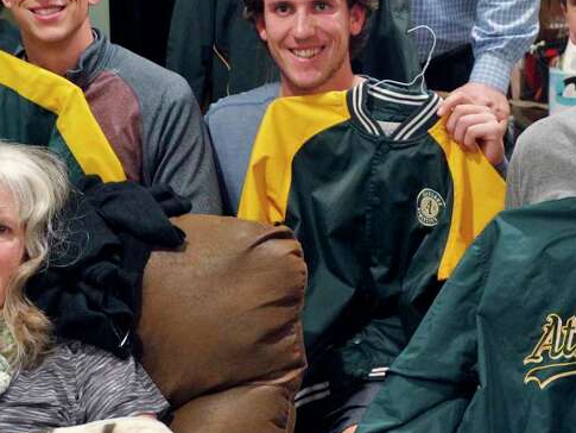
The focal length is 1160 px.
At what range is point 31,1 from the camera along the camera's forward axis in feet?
7.01

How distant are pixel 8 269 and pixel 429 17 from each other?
1275 mm

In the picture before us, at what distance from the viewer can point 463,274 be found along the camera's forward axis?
164cm

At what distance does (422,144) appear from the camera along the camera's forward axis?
2.05 meters

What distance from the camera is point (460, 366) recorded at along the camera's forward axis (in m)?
1.64

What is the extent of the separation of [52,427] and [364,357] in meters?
0.57

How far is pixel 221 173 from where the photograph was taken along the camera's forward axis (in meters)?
2.25

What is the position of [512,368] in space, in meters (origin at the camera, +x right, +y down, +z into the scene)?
(0.30, 0.20, 1.60)

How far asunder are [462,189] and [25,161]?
2.47 feet

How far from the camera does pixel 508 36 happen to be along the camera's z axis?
2528mm

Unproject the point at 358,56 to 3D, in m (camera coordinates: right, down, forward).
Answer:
(0.15, -0.33, 2.40)

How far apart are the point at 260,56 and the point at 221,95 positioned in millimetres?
192

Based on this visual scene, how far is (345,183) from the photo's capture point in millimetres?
2049

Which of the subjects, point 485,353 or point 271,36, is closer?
point 485,353

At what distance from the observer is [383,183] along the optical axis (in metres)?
2.04

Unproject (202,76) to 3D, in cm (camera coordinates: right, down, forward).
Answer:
(-20, -32, 266)

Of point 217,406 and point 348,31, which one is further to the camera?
point 348,31

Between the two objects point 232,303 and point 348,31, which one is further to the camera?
point 348,31

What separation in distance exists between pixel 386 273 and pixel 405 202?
127 millimetres

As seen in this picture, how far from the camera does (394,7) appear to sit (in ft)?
8.14

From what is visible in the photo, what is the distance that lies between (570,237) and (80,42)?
1.08m
